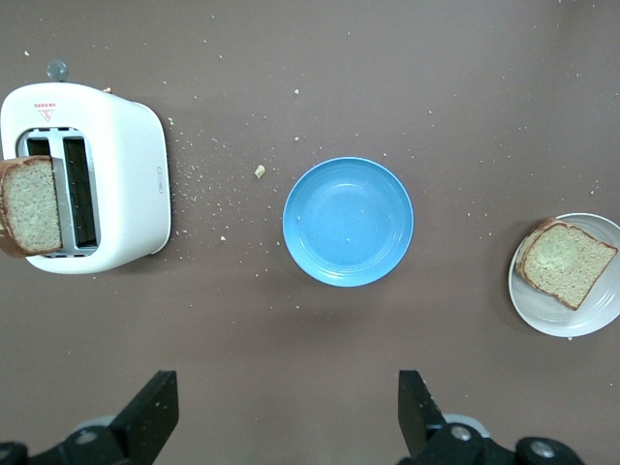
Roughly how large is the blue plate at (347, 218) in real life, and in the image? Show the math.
Actual size ≈ 19.7 cm
Edge pixels: (283, 221), (413, 221)
Apparent size = 413 - 283 = 130 px
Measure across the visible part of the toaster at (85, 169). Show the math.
Actual size ≈ 21.5 cm
Edge pixels: (77, 84), (96, 271)
Apparent size = √((96 - 77)² + (271 - 84)²) = 188 px
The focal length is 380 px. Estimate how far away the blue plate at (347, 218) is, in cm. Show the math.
Depth = focal length × actual size / apparent size = 380 × 19.7 / 130 = 57.6 cm
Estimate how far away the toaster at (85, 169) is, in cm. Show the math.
Depth = focal length × actual size / apparent size = 380 × 21.5 / 188 = 43.5 cm
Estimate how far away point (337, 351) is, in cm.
62.6
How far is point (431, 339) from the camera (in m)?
0.619
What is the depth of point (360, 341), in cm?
62.2
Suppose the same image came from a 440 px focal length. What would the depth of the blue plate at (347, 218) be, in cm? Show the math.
Depth = focal length × actual size / apparent size = 440 × 19.7 / 130 = 66.7 cm
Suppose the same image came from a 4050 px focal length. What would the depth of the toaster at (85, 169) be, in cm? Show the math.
Depth = focal length × actual size / apparent size = 4050 × 21.5 / 188 = 463.2 cm
